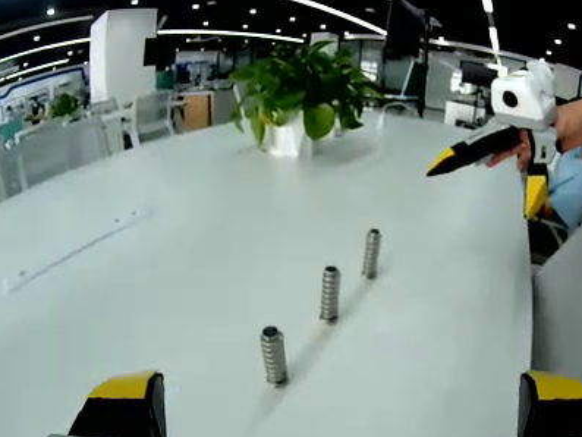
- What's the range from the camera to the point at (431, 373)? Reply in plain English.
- Seen from the camera, the point at (431, 373) lies at a depth of 0.215 metres.
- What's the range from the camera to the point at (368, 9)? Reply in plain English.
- Seen from the camera, the point at (368, 9) lies at a depth of 4.894 metres.
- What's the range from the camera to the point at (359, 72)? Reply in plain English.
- Seen from the camera, the point at (359, 72) lies at a depth of 0.689 metres.
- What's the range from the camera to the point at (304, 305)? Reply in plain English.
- Seen from the camera, the point at (304, 305) lies at a depth of 0.299 metres.
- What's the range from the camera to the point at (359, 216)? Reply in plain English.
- Seen from the camera, the point at (359, 216) lies at a depth of 0.480 metres.
